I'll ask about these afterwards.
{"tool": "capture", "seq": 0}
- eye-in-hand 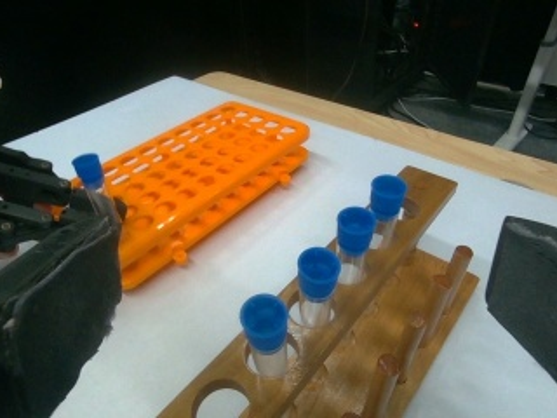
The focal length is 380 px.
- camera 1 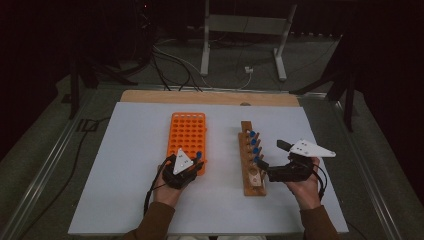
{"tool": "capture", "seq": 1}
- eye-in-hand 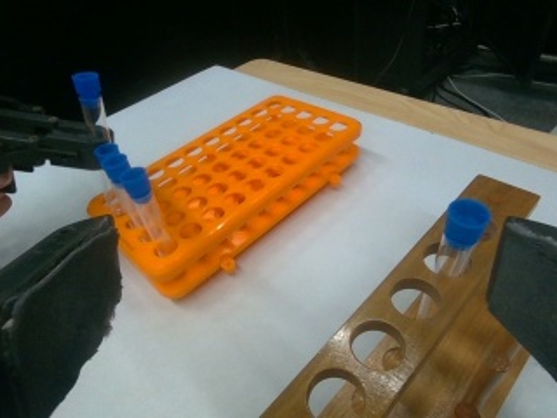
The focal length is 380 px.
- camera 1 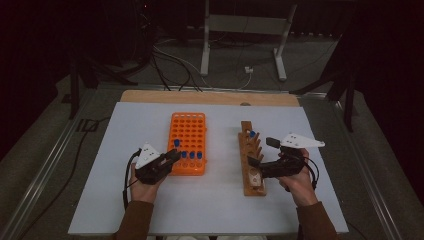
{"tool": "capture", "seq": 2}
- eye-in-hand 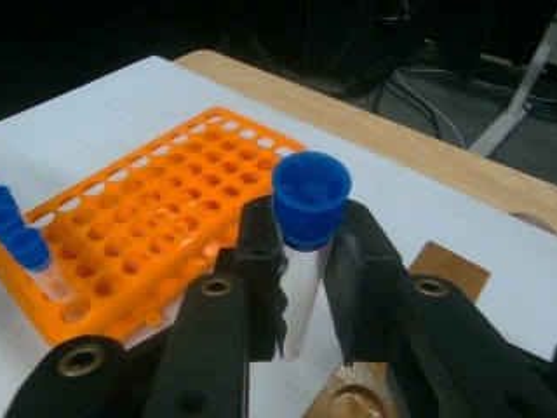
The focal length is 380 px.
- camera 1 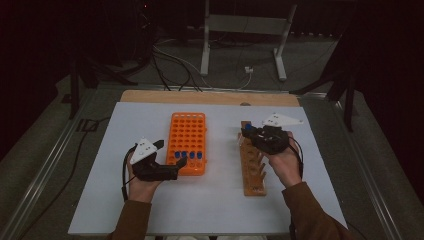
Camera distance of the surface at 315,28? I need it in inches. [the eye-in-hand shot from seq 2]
58.5 inches
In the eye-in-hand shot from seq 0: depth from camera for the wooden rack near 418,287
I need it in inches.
10.6 inches
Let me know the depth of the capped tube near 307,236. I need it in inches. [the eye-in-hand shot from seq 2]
2.7 inches
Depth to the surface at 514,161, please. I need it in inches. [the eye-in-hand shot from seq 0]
17.5 inches
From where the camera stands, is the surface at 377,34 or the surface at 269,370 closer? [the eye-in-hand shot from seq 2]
the surface at 269,370
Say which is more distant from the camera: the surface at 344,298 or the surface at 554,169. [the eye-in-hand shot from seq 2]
the surface at 554,169
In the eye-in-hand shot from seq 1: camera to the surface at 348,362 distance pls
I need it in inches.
6.2 inches
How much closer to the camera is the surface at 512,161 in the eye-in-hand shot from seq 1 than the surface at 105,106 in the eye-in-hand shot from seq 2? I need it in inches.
4.2 inches
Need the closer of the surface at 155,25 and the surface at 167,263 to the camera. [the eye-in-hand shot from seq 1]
the surface at 167,263
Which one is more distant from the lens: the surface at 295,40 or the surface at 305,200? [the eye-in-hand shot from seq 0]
the surface at 295,40
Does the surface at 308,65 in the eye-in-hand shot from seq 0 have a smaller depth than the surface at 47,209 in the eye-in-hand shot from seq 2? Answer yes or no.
no
